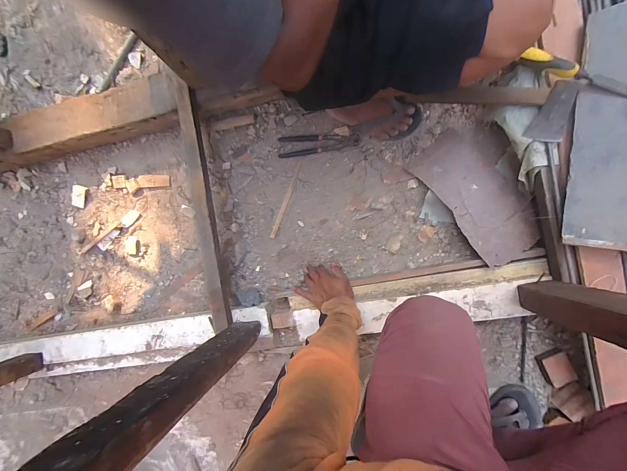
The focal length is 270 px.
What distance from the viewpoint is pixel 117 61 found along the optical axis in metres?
0.81

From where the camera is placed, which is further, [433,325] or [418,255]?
[418,255]

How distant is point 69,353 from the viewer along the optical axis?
758 mm

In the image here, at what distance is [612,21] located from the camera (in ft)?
1.74

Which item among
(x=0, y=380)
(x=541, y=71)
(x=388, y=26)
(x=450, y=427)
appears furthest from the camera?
(x=0, y=380)

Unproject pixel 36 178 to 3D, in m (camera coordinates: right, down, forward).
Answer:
(-0.878, -0.181, 0.857)

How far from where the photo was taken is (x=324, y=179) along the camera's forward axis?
2.432ft

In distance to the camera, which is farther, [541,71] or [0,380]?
[0,380]

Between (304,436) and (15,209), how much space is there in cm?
114.2

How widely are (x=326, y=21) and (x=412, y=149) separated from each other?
428 mm

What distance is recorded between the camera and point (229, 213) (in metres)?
0.78

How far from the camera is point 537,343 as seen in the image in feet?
2.07

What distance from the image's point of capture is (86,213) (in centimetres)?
84.9

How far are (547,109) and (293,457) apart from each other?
0.72 m

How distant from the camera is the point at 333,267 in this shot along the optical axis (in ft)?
2.21

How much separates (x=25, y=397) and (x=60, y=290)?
36.0 cm

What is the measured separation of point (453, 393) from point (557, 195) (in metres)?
0.46

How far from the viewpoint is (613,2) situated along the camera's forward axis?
1.786ft

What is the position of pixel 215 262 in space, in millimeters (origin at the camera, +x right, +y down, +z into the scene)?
(-240, 67, 662)

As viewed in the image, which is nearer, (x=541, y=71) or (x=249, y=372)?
(x=541, y=71)

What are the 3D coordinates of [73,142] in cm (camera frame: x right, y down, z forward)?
(-68.3, -26.4, 77.0)

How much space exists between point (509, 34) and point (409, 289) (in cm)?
50.5

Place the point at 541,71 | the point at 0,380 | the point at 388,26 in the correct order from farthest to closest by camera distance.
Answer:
the point at 0,380
the point at 541,71
the point at 388,26
